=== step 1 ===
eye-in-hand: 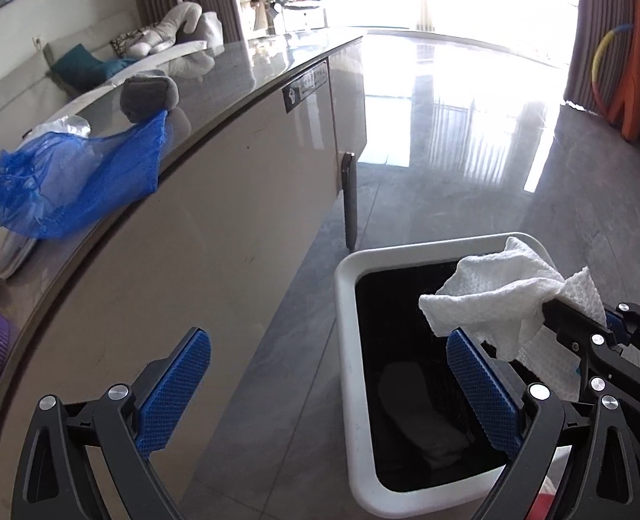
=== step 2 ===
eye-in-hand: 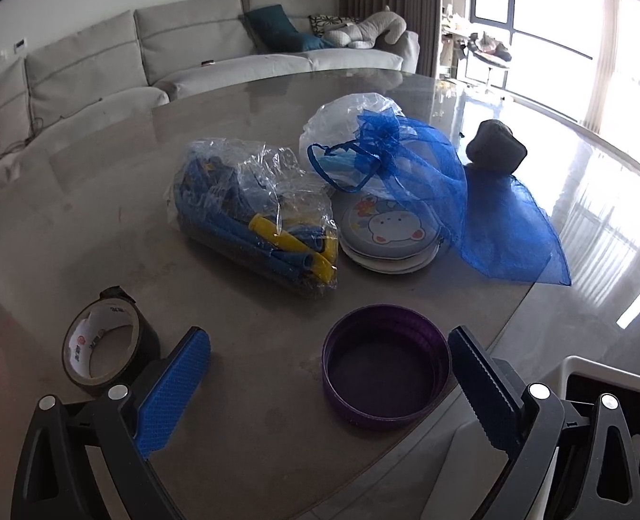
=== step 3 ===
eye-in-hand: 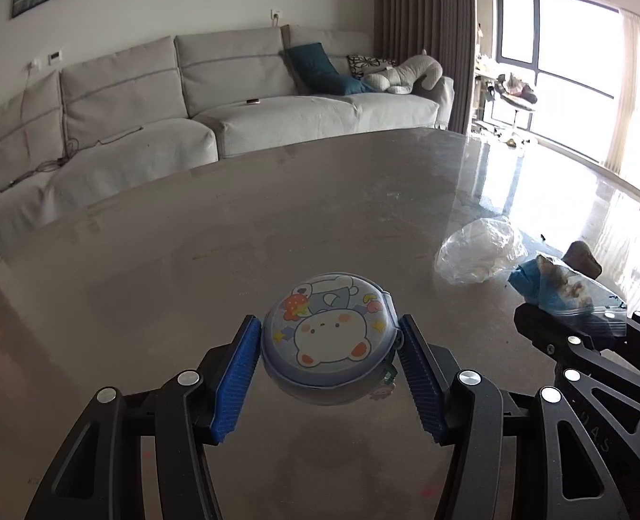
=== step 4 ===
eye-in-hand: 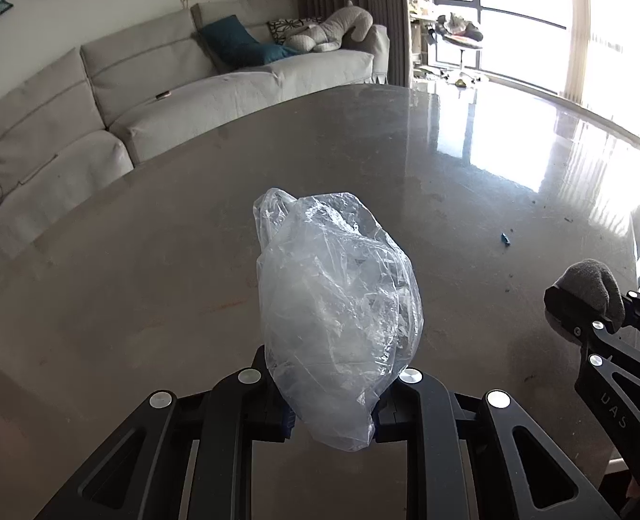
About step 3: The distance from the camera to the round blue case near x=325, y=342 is 104 mm.
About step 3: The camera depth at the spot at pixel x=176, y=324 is 227 mm.
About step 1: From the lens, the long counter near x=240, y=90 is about 215 mm away.
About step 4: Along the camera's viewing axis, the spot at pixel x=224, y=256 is 241 mm out.
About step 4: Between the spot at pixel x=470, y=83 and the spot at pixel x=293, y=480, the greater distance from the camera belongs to the spot at pixel x=470, y=83.
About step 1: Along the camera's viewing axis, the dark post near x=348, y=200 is 523 mm out.
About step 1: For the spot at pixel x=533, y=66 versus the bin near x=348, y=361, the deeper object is the spot at pixel x=533, y=66.
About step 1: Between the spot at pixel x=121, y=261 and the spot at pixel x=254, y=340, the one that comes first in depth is the spot at pixel x=121, y=261.
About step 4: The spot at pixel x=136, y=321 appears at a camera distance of 198 mm.
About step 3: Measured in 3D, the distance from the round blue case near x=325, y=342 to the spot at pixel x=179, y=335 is 167 mm.
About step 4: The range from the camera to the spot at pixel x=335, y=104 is 536 mm.
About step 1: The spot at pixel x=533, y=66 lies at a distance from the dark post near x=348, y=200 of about 3261 mm.
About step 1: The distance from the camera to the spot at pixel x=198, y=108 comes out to 200 mm.
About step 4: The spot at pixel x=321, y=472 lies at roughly 120 mm from the camera.
